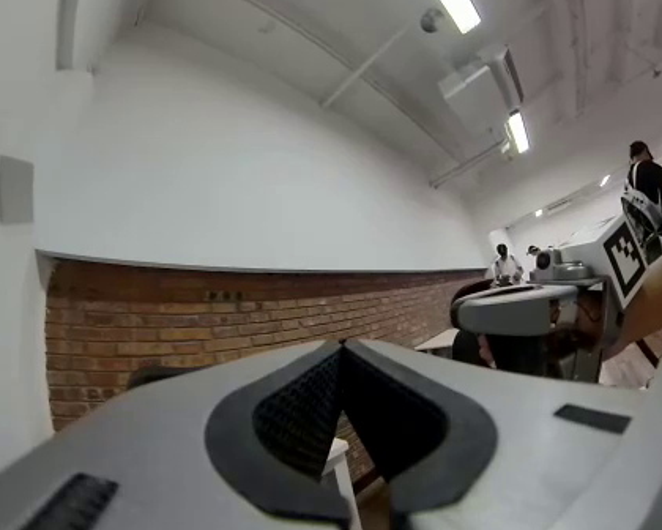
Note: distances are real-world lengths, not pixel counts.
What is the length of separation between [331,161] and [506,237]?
4688 mm

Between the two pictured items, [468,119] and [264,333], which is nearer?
[264,333]

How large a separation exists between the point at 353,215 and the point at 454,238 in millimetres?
2388

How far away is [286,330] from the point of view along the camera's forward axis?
55.16 inches

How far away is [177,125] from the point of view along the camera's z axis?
1091 millimetres

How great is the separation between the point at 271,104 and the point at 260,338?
69.11 inches

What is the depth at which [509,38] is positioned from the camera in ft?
5.114

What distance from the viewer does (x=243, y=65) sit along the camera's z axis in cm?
153.2

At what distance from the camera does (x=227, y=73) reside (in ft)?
4.601

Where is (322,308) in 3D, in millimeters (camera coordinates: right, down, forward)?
(-59, 297, 1632)

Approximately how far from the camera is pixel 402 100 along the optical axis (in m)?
2.425

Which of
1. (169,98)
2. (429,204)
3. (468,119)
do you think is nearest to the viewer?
(169,98)

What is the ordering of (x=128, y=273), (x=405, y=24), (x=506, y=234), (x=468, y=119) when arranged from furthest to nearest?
1. (x=506, y=234)
2. (x=468, y=119)
3. (x=405, y=24)
4. (x=128, y=273)

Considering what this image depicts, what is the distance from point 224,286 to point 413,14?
2743mm

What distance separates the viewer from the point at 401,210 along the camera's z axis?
2581 mm

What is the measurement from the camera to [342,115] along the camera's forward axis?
2.361 meters

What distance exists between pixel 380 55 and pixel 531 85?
264.7cm

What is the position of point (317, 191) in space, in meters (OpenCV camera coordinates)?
(-0.107, -0.562, 1.760)

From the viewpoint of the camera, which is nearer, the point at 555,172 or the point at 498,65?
the point at 498,65

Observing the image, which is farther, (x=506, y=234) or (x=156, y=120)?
(x=506, y=234)

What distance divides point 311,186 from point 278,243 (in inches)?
23.02

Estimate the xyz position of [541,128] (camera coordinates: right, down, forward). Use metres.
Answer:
(4.168, -2.504, 3.165)

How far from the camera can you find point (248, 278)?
4.363 ft
